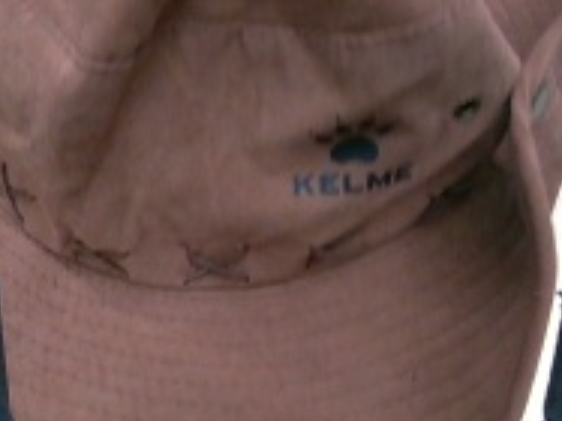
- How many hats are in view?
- One
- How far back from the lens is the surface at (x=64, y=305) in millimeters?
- 204mm
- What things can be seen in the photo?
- A brownish-pink hat with a paw print and lettering on it, crossed lacing above its brim, and a small bright patch at the right edge.
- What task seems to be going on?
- A piece of headwear is being viewed up close, perhaps to be picked up or handled, but no clear action is visible.
